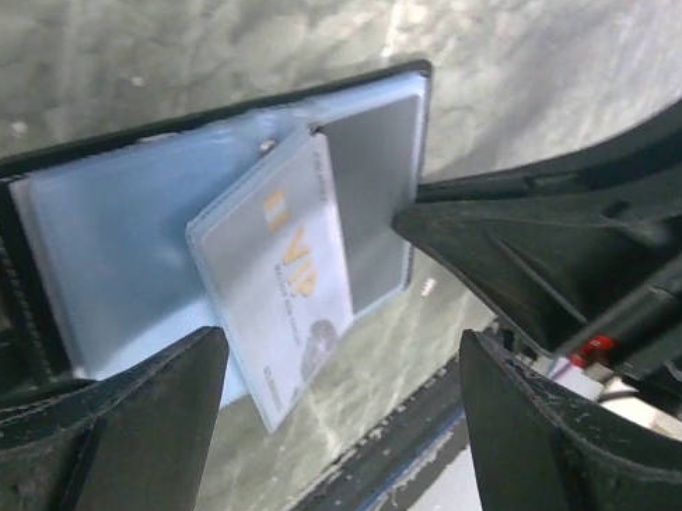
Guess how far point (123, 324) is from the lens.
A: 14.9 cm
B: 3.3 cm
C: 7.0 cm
A
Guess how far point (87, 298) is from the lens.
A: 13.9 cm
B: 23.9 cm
A
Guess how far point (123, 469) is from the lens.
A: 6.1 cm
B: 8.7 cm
B
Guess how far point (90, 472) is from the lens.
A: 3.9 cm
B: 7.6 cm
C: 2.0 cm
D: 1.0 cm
B
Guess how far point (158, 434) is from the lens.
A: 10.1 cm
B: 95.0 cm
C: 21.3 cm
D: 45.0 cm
A
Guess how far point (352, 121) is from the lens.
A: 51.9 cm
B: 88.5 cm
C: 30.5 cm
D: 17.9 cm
D
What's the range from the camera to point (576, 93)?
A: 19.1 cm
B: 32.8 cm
B
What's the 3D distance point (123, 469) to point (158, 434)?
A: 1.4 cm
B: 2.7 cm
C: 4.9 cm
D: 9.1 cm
A
